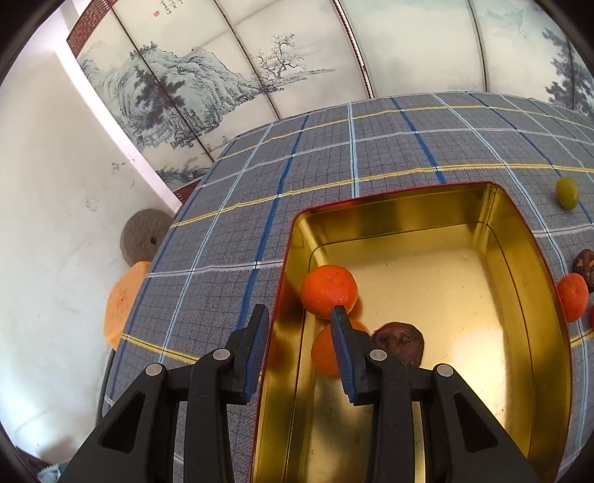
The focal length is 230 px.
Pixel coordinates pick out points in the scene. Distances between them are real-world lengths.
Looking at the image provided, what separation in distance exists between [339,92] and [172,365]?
3.155ft

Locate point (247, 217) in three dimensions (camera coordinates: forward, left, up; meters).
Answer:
(0.297, 0.066, 0.045)

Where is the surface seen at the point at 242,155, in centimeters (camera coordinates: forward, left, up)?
(46.0, 12.1, 21.1)

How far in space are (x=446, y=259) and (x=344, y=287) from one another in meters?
0.09

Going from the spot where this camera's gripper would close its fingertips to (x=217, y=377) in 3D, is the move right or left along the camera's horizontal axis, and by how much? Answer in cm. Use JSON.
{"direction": "left", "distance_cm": 2.5}

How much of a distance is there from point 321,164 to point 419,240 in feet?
0.62

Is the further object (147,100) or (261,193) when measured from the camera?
(147,100)

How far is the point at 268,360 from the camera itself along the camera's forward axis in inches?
4.62

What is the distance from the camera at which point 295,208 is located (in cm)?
27.0

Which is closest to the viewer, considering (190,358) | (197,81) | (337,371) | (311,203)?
(337,371)

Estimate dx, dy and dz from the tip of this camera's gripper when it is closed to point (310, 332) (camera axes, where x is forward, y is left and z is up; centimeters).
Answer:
(3.7, -1.0, -2.7)

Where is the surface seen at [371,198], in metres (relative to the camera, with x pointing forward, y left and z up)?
(0.163, -0.056, 0.040)

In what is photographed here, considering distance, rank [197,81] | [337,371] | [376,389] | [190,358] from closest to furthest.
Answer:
[376,389] → [337,371] → [190,358] → [197,81]

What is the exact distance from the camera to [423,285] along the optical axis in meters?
0.15

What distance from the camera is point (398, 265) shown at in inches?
6.87

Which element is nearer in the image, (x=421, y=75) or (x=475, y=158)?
(x=475, y=158)

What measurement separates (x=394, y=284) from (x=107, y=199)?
64.29 inches

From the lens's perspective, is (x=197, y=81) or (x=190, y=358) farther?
(x=197, y=81)

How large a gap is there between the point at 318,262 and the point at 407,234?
0.08 m

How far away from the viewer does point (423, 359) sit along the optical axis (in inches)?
4.90

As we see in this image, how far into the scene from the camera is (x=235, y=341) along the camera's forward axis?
0.08 metres

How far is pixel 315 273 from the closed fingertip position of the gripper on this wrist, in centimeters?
3.7

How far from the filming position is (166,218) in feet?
4.65

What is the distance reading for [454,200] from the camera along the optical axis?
0.485 feet

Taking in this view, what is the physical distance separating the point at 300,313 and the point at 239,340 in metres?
0.09

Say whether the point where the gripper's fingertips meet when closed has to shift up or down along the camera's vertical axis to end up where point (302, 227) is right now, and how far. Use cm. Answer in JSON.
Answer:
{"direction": "up", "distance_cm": 5.4}

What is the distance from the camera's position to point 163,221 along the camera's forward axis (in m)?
1.40
